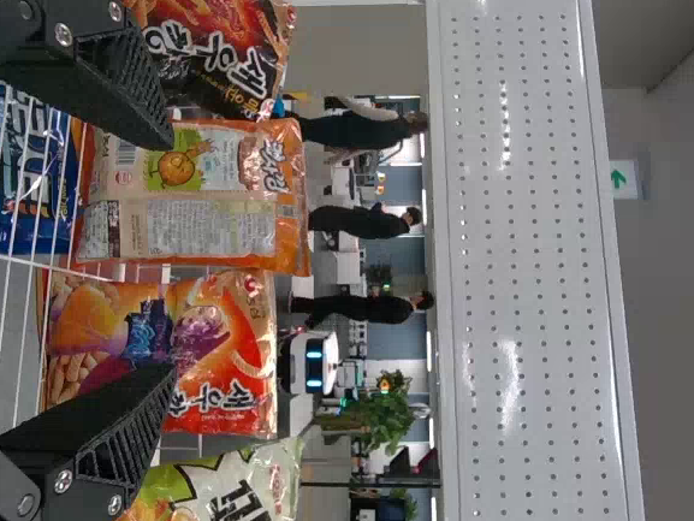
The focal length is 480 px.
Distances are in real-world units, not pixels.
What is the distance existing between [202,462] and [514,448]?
29.6cm

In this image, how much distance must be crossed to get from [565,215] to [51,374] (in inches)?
19.79

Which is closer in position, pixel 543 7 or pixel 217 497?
pixel 217 497

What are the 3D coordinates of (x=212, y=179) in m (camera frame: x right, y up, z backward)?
(-0.125, 0.075, -0.444)

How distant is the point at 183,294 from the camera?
43.7 centimetres

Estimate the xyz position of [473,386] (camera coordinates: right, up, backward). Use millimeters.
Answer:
(125, -126, -469)

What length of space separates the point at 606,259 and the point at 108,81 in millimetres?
490

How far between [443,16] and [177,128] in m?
0.322

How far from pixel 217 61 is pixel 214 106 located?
4.4cm

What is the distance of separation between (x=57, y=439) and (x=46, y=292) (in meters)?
0.365

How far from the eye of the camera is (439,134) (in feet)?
1.674

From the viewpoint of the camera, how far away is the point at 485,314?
0.479 meters

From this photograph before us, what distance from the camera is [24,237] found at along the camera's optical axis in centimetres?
45.3

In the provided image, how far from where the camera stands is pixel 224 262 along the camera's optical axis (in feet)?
1.499

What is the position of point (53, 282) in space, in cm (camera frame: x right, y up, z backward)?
(-25.2, -1.9, -41.1)

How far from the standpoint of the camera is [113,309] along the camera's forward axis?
16.04 inches

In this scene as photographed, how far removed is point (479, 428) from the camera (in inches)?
18.19

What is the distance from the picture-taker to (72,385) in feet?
1.275

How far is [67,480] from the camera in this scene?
0.308ft
